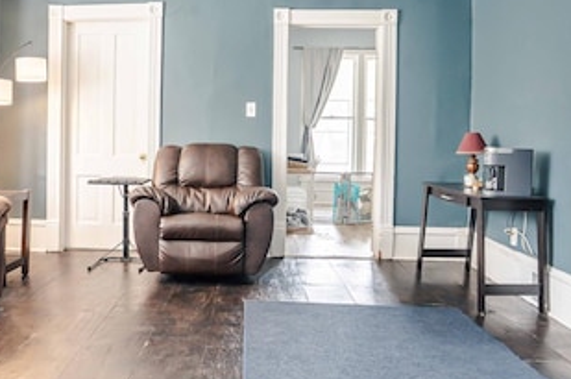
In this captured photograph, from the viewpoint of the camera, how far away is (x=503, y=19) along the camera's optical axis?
388cm

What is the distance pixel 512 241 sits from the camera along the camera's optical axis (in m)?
3.78

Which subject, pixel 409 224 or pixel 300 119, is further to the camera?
pixel 300 119

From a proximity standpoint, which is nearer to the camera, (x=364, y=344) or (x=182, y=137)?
(x=364, y=344)

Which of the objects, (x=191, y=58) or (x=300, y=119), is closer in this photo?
(x=191, y=58)

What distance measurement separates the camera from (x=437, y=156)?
178 inches

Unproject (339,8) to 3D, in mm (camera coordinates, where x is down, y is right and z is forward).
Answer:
(-1544, 425, 4310)

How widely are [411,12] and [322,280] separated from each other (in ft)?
7.70

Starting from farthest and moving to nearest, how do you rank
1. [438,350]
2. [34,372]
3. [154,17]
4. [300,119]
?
[300,119] > [154,17] > [438,350] > [34,372]

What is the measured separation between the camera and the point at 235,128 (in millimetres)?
4335

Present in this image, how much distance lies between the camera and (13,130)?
13.6 ft

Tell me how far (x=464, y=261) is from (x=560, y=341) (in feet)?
4.71

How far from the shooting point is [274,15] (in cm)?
425

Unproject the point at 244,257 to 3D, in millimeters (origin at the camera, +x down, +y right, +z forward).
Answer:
(461, -307, 3564)

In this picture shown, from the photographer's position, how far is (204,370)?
2254mm

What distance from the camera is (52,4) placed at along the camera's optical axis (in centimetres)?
409

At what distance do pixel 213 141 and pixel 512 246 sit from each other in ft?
7.73

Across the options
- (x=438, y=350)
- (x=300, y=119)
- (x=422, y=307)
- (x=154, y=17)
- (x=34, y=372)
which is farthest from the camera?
(x=300, y=119)

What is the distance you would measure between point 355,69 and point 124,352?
6.16 meters

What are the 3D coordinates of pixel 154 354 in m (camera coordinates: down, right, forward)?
(0.76, -0.63, 2.38)

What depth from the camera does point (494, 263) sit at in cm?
403

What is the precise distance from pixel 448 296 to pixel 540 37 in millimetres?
1754

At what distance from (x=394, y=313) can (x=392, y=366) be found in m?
0.76
